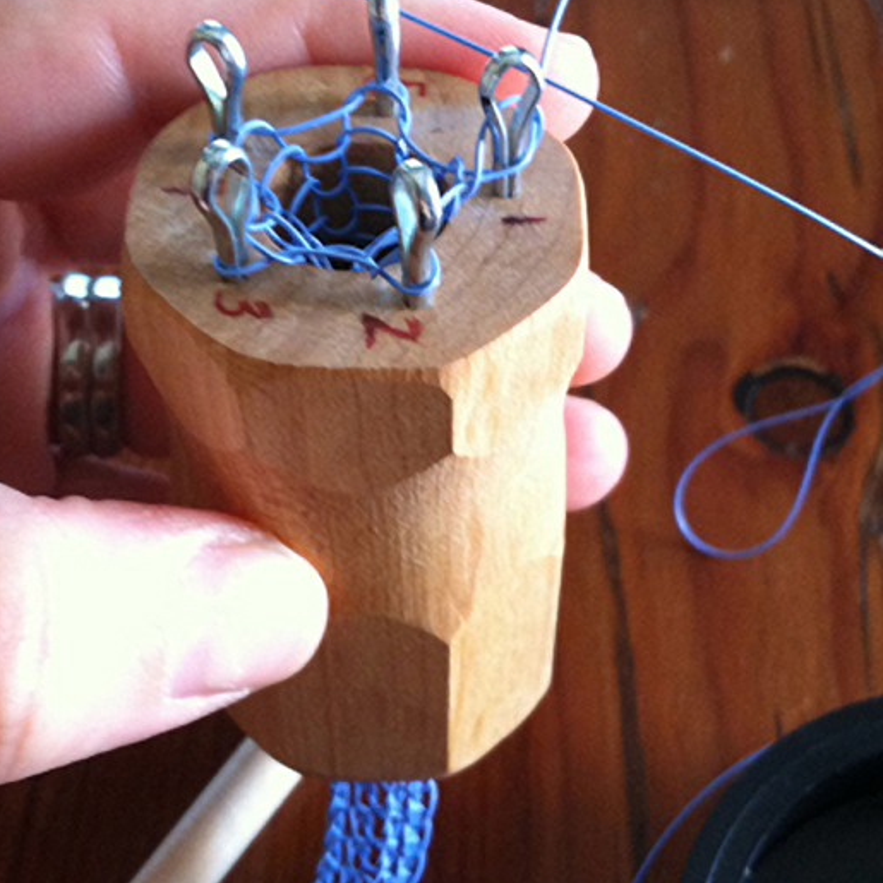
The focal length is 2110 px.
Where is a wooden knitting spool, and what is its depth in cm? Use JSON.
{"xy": [381, 434], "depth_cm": 20.7}
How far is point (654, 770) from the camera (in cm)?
26.8
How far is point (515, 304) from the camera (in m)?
0.207
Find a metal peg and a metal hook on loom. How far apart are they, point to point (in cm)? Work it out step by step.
Metal peg: at (520, 117), depth ≈ 21.7 cm
Metal hook on loom: at (417, 222), depth ≈ 20.2 cm
Difference in the image plane ≈ 1.7 cm
Depth difference = 21.7 - 20.2 = 1.5 cm
Distance = √(difference in the image plane² + depth difference²) = √(1.7² + 1.5²) = 2.3 cm
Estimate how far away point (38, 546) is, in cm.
21.1
